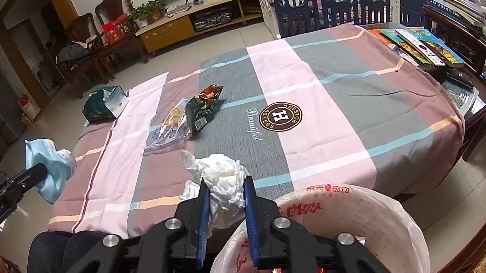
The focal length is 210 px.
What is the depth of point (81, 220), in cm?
33.4
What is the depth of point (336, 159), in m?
0.29
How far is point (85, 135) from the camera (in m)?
0.57
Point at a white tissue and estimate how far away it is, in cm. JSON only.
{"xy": [223, 174], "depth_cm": 11.4}
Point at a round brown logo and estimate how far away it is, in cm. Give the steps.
Position in the image: (280, 117)
Endpoints: (259, 117), (301, 117)
Apparent span = 301 - 259 = 42 px
True span: about 8.2 cm
Distance = focal length * true span / apparent span = 210 * 8.2 / 42 = 41.0 cm
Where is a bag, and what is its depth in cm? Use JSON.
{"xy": [329, 209], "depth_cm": 26.3}
